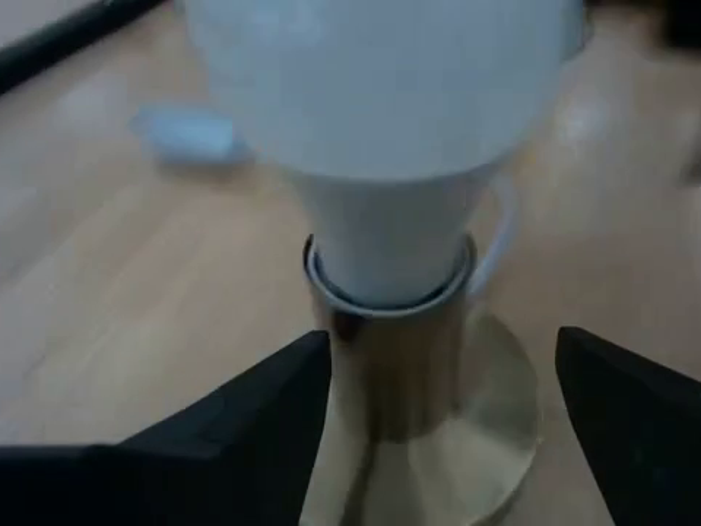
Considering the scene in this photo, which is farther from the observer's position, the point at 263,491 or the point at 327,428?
the point at 327,428

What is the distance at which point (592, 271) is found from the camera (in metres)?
0.197

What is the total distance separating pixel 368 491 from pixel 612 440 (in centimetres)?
8.9

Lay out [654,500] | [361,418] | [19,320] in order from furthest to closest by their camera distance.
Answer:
[19,320] → [361,418] → [654,500]

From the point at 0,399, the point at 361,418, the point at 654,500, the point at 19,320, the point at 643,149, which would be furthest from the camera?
the point at 643,149

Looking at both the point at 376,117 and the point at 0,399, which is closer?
the point at 376,117

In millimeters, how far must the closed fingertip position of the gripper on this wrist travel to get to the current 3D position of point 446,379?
28

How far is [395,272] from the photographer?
3.57 inches

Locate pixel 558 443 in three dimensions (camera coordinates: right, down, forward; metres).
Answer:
(0.069, 0.060, 0.149)

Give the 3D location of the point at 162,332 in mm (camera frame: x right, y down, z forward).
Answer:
(-76, 28, 201)

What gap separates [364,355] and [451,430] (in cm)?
6.0

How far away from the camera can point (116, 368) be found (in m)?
0.191

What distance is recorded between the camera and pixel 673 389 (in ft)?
0.226

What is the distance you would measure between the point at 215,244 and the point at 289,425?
6.57 inches

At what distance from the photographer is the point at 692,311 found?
0.177 metres

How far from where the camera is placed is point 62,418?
179 millimetres

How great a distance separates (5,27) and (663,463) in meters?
0.583

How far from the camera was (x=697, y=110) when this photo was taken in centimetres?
27.3

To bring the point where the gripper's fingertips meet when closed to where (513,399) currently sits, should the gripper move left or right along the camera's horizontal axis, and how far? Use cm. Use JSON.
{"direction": "right", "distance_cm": 3.5}

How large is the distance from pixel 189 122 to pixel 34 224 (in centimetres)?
10.3

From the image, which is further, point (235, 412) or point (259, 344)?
point (259, 344)

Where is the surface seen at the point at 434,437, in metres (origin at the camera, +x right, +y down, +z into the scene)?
(0.028, 0.058, 0.154)

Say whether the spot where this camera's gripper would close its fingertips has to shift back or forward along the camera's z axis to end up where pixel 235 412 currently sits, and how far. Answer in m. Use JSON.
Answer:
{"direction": "back", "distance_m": 0.038}

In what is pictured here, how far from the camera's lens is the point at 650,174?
236 millimetres

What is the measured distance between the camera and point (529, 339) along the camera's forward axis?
0.584ft

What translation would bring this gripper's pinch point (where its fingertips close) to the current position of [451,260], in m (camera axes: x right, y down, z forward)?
(0.000, -0.020, -0.011)

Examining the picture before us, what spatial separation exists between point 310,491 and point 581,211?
17.6 cm
